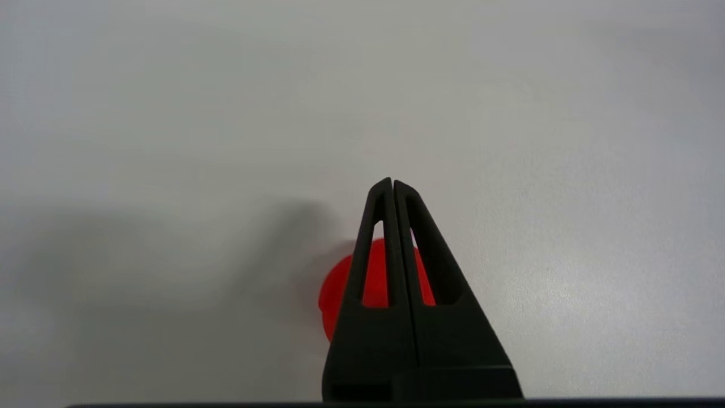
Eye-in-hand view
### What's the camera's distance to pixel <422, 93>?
Roughly 18.1 centimeters.

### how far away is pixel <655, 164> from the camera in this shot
Roughly 18.0 centimeters.

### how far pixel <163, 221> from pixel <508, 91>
Roughly 17.6 centimeters.

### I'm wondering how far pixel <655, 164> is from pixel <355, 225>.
Roughly 15.3 centimeters.

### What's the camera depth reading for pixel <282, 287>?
Roughly 16.0 centimeters.

